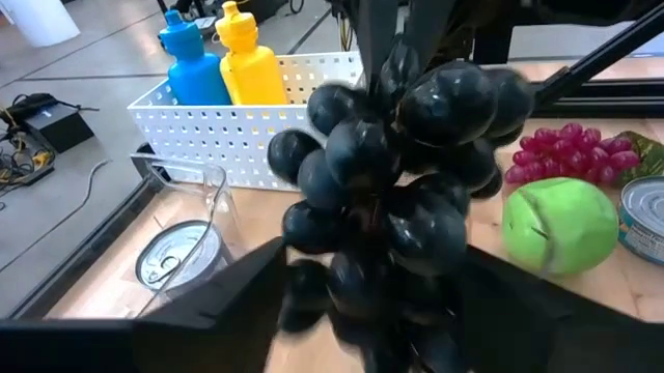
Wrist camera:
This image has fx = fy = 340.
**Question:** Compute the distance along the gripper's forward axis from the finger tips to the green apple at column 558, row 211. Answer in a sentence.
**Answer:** In the gripper's forward direction, the gap from the tips to the green apple at column 558, row 211 measures 13.8 centimeters.

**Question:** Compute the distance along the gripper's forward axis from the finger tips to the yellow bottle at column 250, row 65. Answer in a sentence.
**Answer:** In the gripper's forward direction, the gap from the tips to the yellow bottle at column 250, row 65 measures 33.9 centimeters.

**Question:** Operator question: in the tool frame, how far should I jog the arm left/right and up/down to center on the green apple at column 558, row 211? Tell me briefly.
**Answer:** Move the gripper 16.0 centimeters right and 4.8 centimeters down.

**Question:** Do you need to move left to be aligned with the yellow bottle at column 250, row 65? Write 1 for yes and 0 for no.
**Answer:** 1

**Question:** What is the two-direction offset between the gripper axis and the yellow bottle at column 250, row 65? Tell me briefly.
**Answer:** It's 11.5 centimeters left and 5.8 centimeters up.

